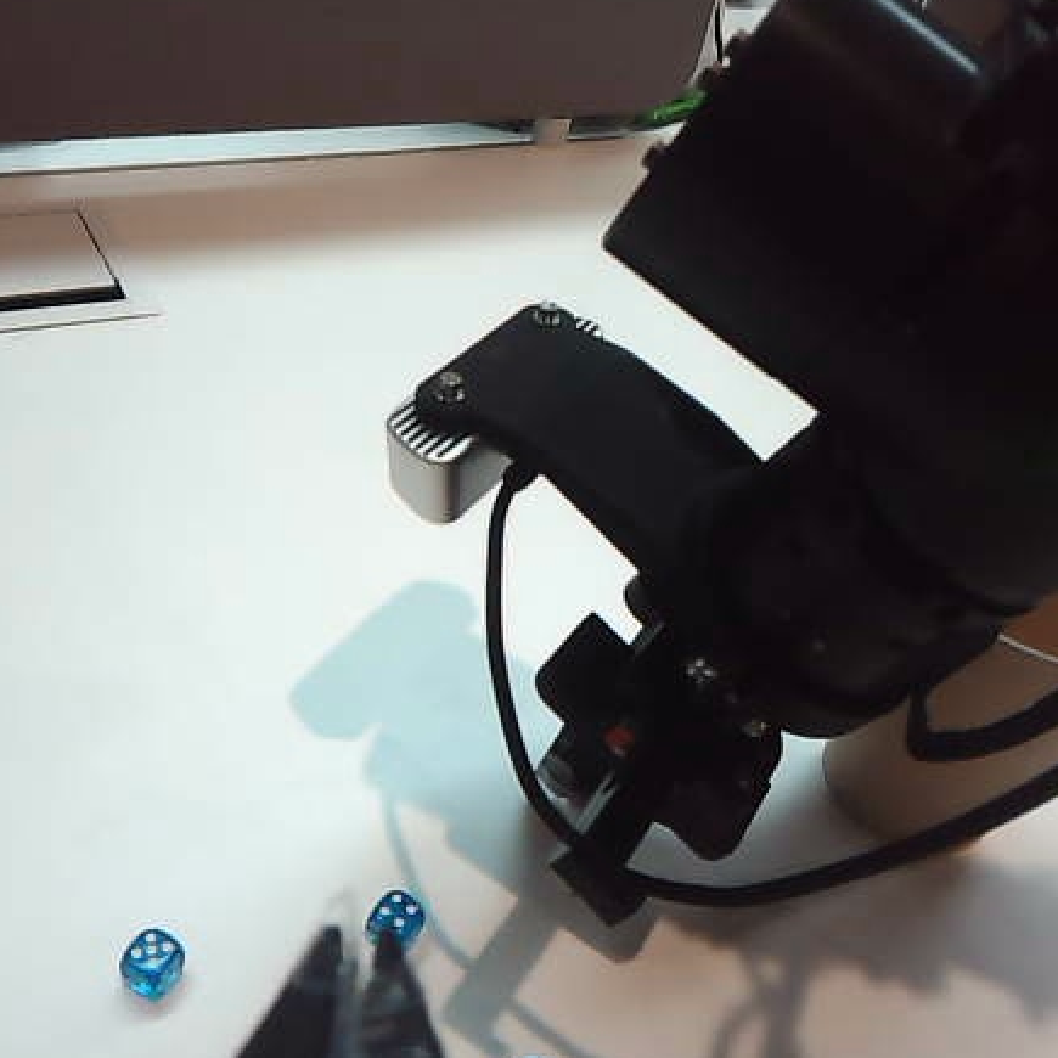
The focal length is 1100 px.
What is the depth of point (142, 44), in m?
0.570
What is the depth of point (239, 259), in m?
0.562
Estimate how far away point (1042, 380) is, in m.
0.169
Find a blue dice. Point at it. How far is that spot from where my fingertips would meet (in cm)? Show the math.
Where the fingertips would meet: pixel (353, 973), depth ≈ 9.5 cm
Blue dice: pixel (149, 964), depth ≈ 26.7 cm
Ahead = object depth − fingertip depth = 26.7 − 9.5 = 17.2 cm
Right of the fingertips ≈ -6.6 cm
Down from the fingertips ≈ 6.6 cm
Total distance = √(ahead² + right² + down²) = √(17.2² + (-6.6)² + 6.6²) = 19.6 cm
